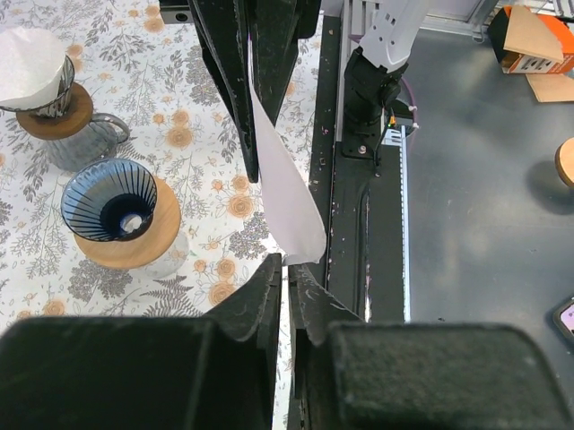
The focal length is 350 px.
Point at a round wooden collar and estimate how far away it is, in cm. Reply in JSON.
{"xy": [47, 129], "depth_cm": 48.3}
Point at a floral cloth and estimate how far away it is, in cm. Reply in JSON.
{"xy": [140, 67], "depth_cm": 66.8}
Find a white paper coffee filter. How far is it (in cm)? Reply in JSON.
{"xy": [32, 57], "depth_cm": 43.3}
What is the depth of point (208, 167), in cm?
59.9
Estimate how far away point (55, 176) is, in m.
0.572
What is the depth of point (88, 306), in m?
0.502
